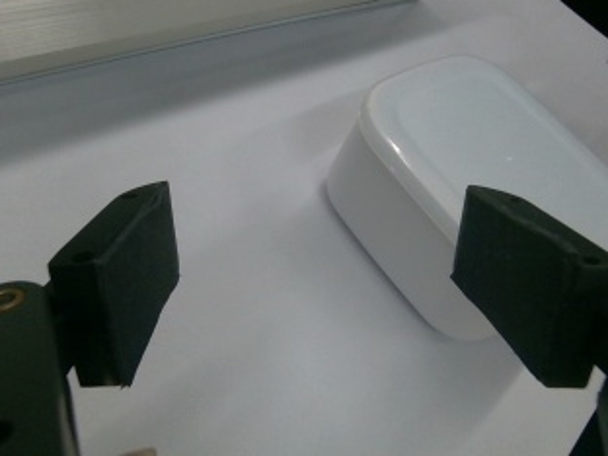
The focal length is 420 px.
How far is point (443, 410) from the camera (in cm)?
18.9
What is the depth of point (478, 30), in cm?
39.1
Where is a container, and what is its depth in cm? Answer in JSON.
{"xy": [453, 131], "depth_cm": 18.8}
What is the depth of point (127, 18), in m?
0.236
